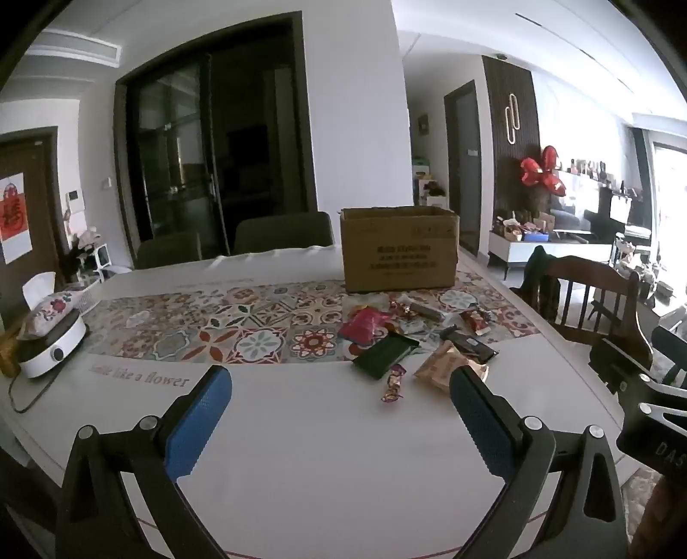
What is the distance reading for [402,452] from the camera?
0.723ft

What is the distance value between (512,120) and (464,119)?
2.953ft

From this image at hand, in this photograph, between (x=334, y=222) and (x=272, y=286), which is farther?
(x=334, y=222)

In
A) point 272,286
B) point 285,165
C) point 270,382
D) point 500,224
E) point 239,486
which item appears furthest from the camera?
point 500,224

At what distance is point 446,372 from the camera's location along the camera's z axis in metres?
0.28

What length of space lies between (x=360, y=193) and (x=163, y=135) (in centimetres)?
154.9

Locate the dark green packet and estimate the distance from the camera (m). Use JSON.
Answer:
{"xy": [384, 354], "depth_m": 0.344}

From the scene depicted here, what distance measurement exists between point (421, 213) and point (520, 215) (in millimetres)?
2373

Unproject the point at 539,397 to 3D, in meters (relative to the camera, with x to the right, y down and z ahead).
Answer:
(0.249, 0.131, 0.242)

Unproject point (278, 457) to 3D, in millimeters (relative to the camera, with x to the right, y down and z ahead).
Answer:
(-63, 166, 224)

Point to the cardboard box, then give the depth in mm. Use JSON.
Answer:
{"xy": [399, 249], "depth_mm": 493}

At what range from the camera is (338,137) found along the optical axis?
1.38m

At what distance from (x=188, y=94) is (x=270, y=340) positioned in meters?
1.97

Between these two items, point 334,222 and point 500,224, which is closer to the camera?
point 334,222

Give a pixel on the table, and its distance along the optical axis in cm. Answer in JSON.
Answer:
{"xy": [326, 430], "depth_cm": 25.4}

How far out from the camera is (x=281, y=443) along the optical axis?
0.24 metres

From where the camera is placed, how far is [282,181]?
166.5 cm

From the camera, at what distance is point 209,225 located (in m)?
1.70

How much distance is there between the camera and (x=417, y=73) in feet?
8.06

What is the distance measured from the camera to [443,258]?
0.50 meters
